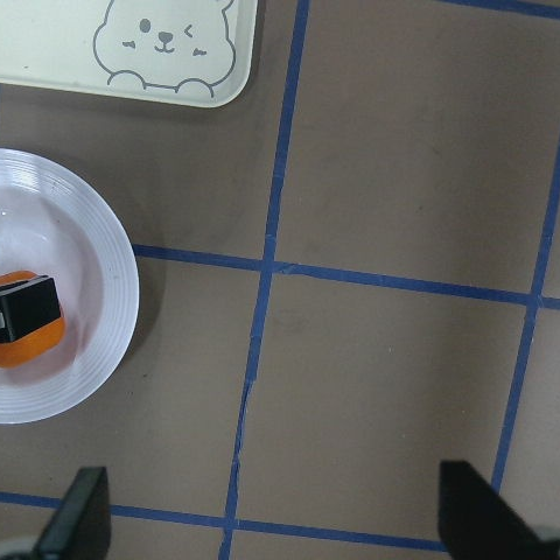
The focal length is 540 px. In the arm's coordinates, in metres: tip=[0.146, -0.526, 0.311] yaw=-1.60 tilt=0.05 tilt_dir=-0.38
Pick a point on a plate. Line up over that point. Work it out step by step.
Plate: at (11, 210)
Going straight down, the gripper lands at: (238, 323)
Gap right in the image ≈ -0.183 m
Gap up in the image ≈ 0.102 m
Image right, in the arm's axes = (cos(yaw), sin(yaw)) = (cos(-1.60), sin(-1.60)) = (-0.029, -1.000)
Image up, in the arm's axes = (-sin(yaw), cos(yaw)) = (1.000, -0.029)
Move = gap right · image right + gap up · image up = -0.183 · (-0.029, -1.000) + 0.102 · (1.000, -0.029) = (0.107, 0.180) m
Target = tip + move = (0.146, -0.526) + (0.107, 0.180) = (0.253, -0.346) m
Length of the move = √(0.107² + 0.180²) = 0.209 m
Lined up before moving (within 0.02 m)? 0.209 ≥ 0.02, so no
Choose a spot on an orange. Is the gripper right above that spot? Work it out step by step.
Orange: at (8, 355)
Going straight down, the gripper lands at: (238, 323)
Gap right in the image ≈ -0.174 m
Gap up in the image ≈ -0.009 m
Image right, in the arm's axes = (cos(yaw), sin(yaw)) = (cos(-1.60), sin(-1.60)) = (-0.029, -1.000)
Image up, in the arm's axes = (-sin(yaw), cos(yaw)) = (1.000, -0.029)
Move = gap right · image right + gap up · image up = -0.174 · (-0.029, -1.000) + (-0.009) · (1.000, -0.029) = (-0.004, 0.174) m
Target = tip + move = (0.146, -0.526) + (-0.004, 0.174) = (0.142, -0.352) m
Length of the move = √((-0.004)² + 0.174²) = 0.174 m
Lined up (within 0.02 m)? 0.174 ≥ 0.02, so no
